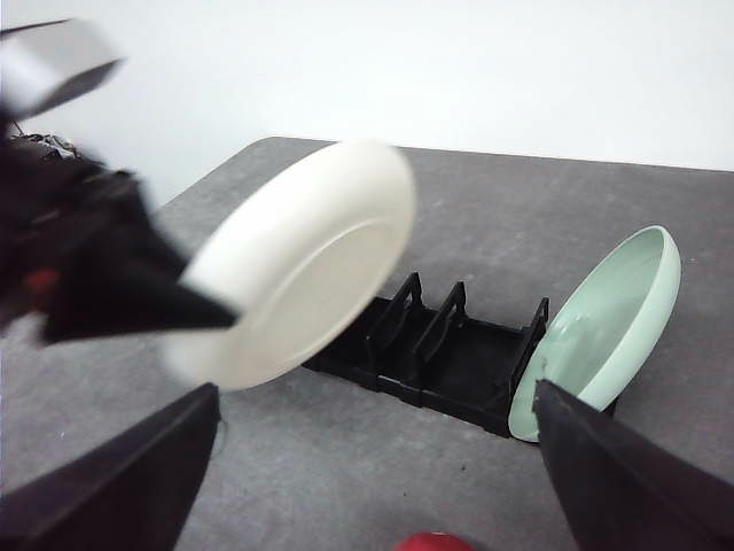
estimated 3D distance, the spot at pixel (239, 511) to the spot at pixel (600, 95) = 67 cm
distance camera to the spot at pixel (595, 450) = 9 cm
nearer item, the spot at pixel (600, 95) vs the spot at pixel (124, 229) = the spot at pixel (124, 229)
depth reading for the spot at pixel (197, 467) = 11 cm
shallower of the spot at pixel (697, 211) and the spot at pixel (254, 150) = the spot at pixel (697, 211)
camera depth of the spot at pixel (239, 511) = 47 cm
the spot at pixel (197, 467) to the spot at pixel (595, 450) straight line = 8 cm
